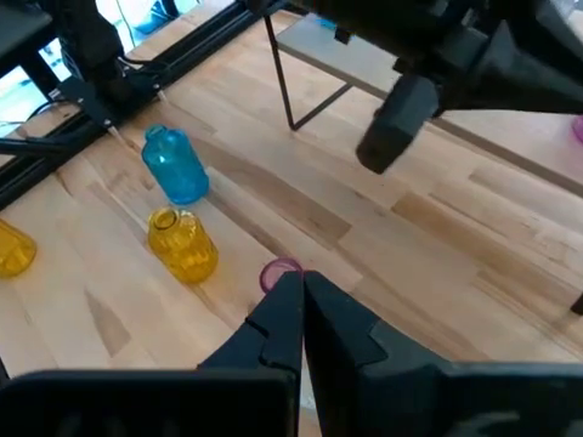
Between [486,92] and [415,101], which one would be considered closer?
[415,101]

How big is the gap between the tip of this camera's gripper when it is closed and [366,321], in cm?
3.6

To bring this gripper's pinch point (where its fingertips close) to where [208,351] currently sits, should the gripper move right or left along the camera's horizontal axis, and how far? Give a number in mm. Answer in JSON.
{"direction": "left", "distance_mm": 93}

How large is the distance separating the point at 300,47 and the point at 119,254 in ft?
1.133

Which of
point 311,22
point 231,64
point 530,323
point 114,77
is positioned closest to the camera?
point 530,323

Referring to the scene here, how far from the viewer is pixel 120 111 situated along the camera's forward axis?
657mm

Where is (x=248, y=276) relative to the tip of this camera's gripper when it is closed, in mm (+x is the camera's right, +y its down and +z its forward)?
(-54, 49, 351)

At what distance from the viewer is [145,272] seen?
1.597ft

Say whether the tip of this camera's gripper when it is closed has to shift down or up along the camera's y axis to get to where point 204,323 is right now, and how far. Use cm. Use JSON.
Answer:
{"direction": "down", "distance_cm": 9.9}

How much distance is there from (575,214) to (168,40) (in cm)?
75.0

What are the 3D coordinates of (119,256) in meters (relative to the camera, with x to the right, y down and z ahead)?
(-0.229, 0.051, 0.507)

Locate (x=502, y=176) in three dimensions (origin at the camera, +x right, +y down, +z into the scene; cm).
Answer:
(24.8, -5.0, 48.2)

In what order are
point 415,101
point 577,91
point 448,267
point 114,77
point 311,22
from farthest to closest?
point 114,77 → point 311,22 → point 448,267 → point 577,91 → point 415,101

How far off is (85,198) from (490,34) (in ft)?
1.839

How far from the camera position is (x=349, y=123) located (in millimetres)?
575

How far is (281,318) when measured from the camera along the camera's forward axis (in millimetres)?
75

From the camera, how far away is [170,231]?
1.316ft

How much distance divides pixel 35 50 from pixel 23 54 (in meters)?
0.028

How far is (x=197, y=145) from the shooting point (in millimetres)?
605

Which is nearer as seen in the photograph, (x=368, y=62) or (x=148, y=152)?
(x=368, y=62)

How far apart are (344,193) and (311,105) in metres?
0.181

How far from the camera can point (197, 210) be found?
53.0cm

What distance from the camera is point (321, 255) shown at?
1.513 feet

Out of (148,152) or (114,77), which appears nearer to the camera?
(148,152)

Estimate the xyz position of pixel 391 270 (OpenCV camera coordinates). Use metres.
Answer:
(0.108, 0.056, 0.437)

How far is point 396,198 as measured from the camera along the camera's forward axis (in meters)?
0.488

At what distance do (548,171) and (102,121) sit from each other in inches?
24.66
